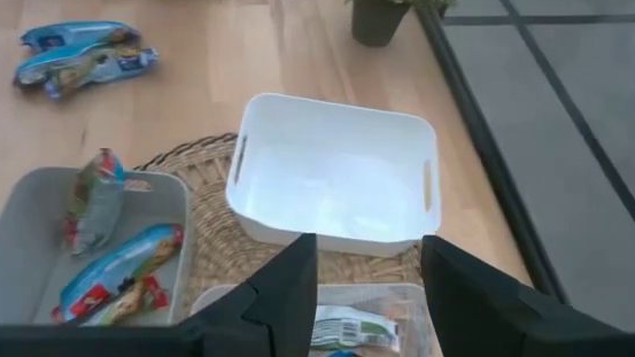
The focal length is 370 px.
Q1. Which way is the grey bin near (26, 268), left or right of the gripper jaws? Tell me briefly.
A1. My answer: left.

Q2. What vertical jog, in the gripper's own frame, puts the fingertips in line with the grey bin? Roughly is fine. Tell me briefly.
A2. Around 111 mm down, I think.

Q3. Robot, how far forward along the tool axis is the grey bin from your fingertips? Roughly is fine. Tell me briefly.
A3. The grey bin is 178 mm ahead.

